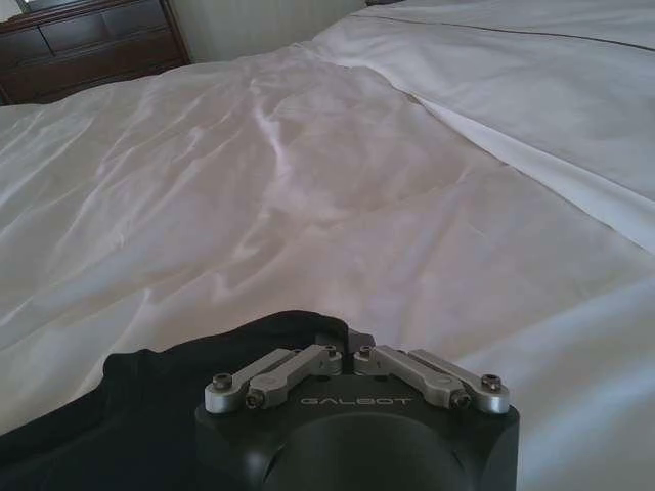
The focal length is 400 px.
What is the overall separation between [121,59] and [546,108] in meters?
2.78

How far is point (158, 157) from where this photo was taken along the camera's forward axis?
62.8 centimetres

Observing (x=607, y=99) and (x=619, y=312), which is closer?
(x=619, y=312)

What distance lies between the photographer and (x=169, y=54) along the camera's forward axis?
255.9cm

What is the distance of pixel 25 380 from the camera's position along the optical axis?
11.71 inches

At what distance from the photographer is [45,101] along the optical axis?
2507mm

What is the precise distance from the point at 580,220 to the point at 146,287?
14.55 inches

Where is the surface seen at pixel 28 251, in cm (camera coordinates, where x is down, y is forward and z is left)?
(0.3, 46.1, 34.3)

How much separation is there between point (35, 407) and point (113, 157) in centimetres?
51.2

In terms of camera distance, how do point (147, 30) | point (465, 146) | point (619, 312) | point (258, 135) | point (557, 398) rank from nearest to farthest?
1. point (557, 398)
2. point (619, 312)
3. point (465, 146)
4. point (258, 135)
5. point (147, 30)

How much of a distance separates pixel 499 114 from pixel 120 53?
272.3cm

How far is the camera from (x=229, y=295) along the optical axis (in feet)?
1.08

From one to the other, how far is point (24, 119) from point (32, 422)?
1.17 metres

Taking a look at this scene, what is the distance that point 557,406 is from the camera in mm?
211

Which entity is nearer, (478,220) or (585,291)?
(585,291)

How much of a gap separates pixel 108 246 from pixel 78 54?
2.64 metres

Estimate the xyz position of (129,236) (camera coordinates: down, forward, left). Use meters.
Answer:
(-0.012, 0.437, 0.213)

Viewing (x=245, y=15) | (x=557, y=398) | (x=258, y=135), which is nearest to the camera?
(x=557, y=398)

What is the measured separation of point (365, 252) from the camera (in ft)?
1.10

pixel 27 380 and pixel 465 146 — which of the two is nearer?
pixel 27 380

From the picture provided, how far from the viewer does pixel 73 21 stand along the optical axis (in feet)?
7.67

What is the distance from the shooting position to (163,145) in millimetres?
670

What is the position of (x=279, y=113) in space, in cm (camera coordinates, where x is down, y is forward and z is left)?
(-23.9, 70.7, 7.7)
